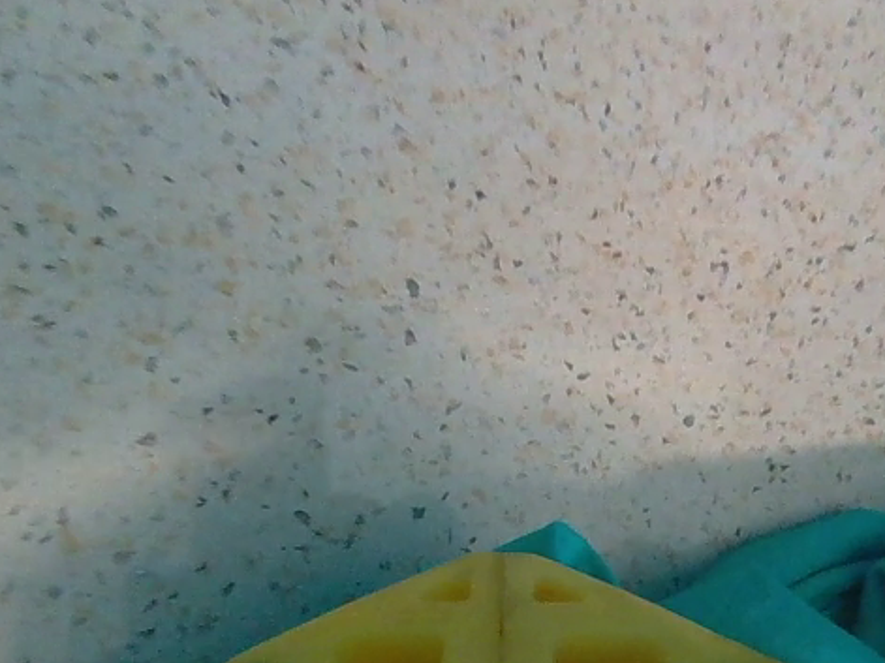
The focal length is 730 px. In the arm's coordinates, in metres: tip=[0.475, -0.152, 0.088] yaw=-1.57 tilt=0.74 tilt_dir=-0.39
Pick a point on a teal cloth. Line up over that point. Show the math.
Teal cloth: pixel (857, 598)
Going straight down, the gripper lands at: (393, 540)
Error right in the image ≈ 0.111 m
Error up in the image ≈ -0.015 m
Image right, in the arm's axes = (cos(yaw), sin(yaw)) = (cos(-1.57), sin(-1.57)) = (0.001, -1.000)
Image up, in the arm's axes = (-sin(yaw), cos(yaw)) = (1.000, 0.001)
Move = error right × image right + error up × image up = 0.111 × (0.001, -1.000) + (-0.015) × (1.000, 0.001) = (-0.015, -0.111) m
Goal = tip + move = (0.475, -0.152) + (-0.015, -0.111) = (0.460, -0.263) m
Distance to move = √((-0.015)² + (-0.111)²) = 0.112 m
Lined up already (within 0.02 m)? 0.112 ≥ 0.02, so no
